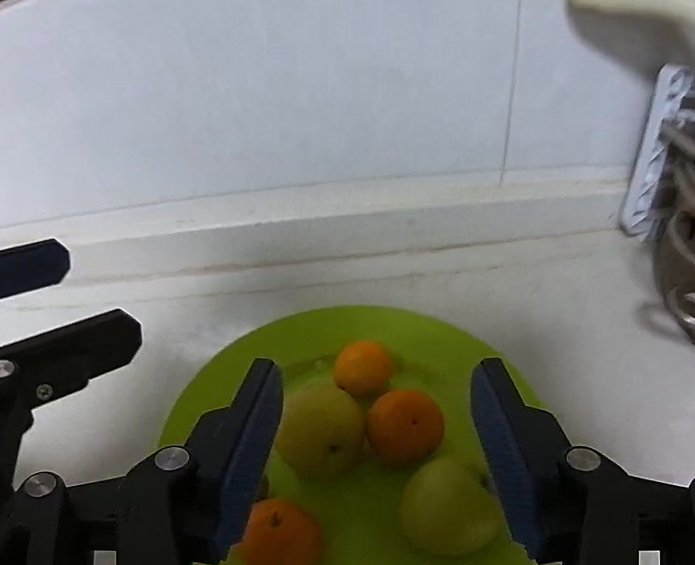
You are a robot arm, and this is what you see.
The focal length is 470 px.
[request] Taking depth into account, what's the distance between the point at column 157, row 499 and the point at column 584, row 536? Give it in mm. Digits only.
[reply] 68
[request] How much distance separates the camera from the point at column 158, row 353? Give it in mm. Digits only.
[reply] 324
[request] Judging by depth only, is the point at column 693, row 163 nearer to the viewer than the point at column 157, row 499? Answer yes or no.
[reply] No
